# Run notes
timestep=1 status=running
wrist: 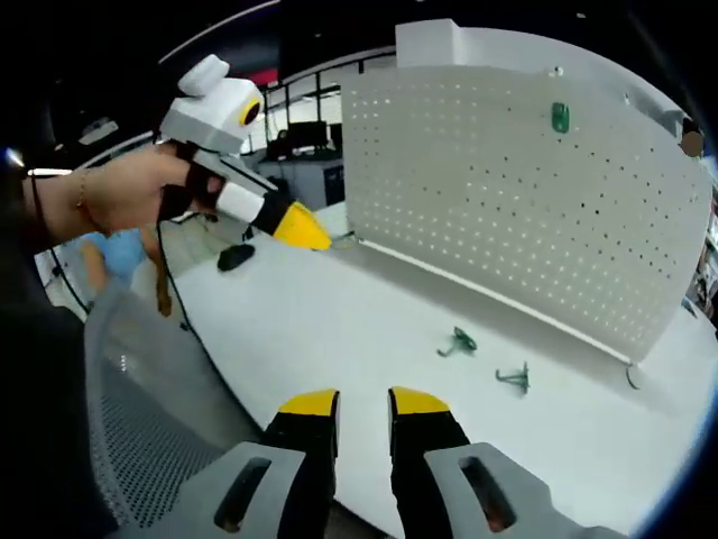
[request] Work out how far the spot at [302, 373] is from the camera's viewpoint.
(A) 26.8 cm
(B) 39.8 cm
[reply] A
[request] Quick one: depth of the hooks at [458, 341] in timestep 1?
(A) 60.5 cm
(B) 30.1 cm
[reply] B
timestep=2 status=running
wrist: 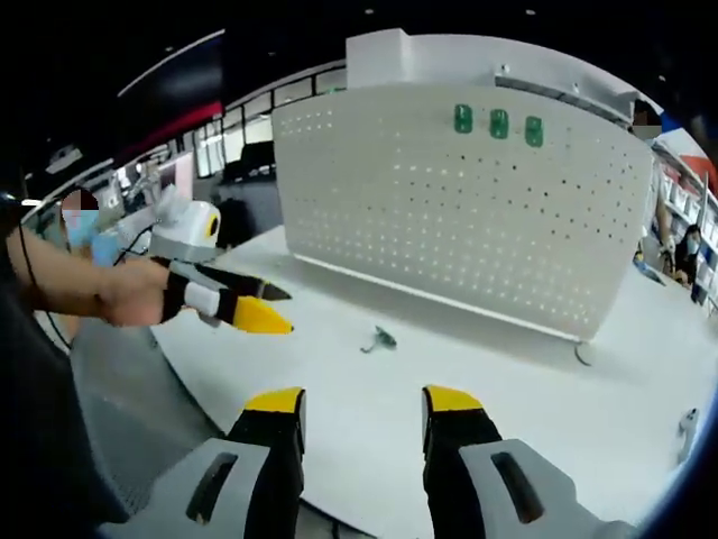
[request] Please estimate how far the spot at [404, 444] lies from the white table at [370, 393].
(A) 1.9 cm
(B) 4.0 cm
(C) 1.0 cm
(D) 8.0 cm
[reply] D
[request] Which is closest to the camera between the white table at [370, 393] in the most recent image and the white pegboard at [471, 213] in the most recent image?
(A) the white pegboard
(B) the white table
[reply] B
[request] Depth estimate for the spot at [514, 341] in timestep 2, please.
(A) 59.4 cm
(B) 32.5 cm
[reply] B
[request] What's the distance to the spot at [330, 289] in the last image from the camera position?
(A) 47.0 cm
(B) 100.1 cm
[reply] A
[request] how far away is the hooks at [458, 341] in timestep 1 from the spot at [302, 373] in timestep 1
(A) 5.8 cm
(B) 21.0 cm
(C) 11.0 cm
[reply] B
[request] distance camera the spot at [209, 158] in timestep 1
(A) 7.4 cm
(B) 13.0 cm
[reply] B
